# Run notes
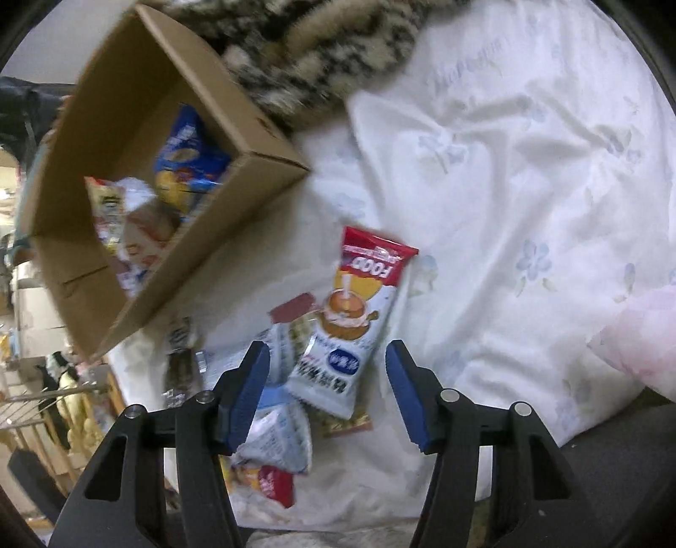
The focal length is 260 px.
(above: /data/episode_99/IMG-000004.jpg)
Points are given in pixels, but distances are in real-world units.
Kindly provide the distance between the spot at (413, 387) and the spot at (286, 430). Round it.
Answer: 10 centimeters.
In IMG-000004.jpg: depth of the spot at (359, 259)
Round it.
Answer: 14 centimeters.
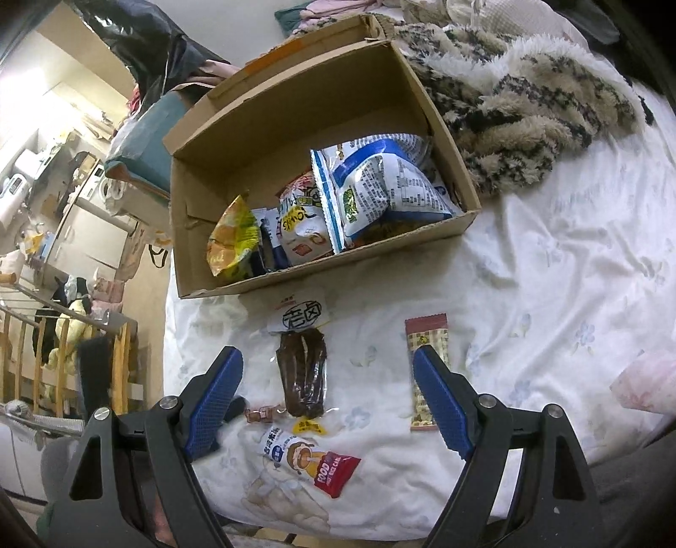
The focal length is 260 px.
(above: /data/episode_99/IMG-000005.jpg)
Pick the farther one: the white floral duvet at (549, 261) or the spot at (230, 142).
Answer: The spot at (230, 142).
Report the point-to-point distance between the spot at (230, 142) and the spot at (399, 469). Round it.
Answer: 38 centimeters.
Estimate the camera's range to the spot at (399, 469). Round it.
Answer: 17 centimeters.
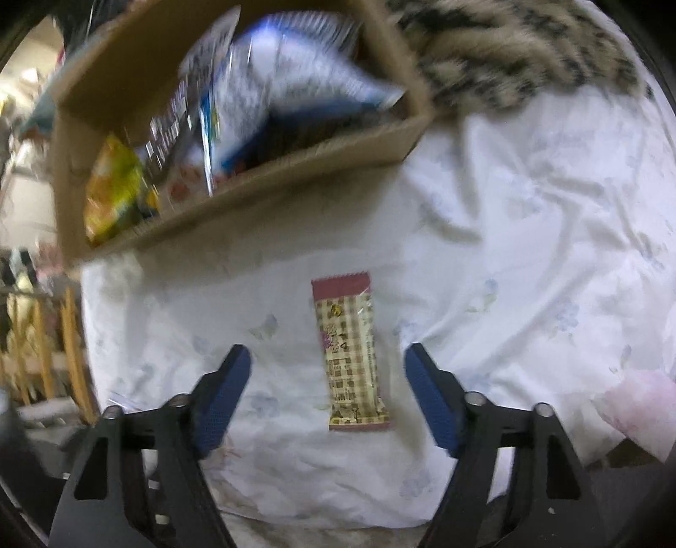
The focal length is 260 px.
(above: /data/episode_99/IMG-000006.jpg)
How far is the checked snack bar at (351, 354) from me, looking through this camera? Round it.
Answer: 15 centimeters.
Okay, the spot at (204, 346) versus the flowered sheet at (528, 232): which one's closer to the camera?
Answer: The flowered sheet at (528, 232).
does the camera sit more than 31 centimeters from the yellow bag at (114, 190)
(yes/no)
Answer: No.
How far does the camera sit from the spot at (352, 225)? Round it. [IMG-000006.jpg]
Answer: 16 centimeters.
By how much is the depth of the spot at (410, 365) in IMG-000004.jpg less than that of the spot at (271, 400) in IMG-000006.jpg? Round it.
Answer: 7 centimeters.
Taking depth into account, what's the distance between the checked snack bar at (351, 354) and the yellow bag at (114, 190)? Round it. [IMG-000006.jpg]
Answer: 22 centimeters.
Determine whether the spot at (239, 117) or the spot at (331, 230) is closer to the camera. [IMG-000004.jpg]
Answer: The spot at (239, 117).
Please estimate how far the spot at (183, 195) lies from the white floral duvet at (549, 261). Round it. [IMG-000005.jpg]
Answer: 39 centimeters.
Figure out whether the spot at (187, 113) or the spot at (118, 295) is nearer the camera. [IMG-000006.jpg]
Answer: The spot at (187, 113).
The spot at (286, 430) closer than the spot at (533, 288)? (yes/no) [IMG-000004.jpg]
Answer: No.
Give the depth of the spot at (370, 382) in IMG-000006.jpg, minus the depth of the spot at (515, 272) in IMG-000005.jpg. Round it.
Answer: -4 centimeters.
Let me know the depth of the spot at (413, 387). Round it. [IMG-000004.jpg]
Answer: 8 centimeters.
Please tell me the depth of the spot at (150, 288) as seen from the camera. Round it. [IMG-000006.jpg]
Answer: 21 centimeters.
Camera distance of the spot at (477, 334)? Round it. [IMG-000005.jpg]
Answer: 18 centimeters.
